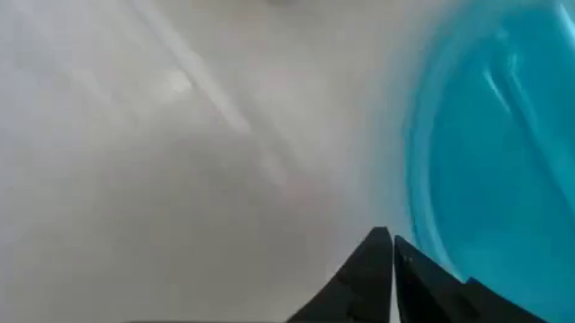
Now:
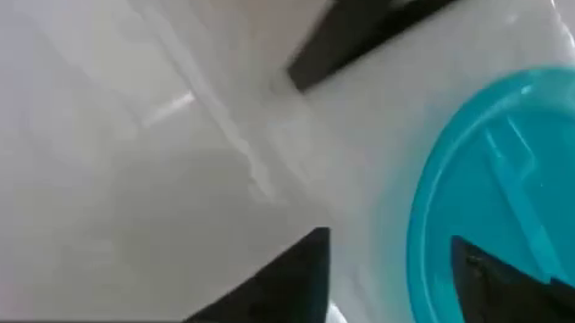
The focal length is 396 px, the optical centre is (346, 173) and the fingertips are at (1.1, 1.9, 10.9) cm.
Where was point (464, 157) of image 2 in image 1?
[459, 92]
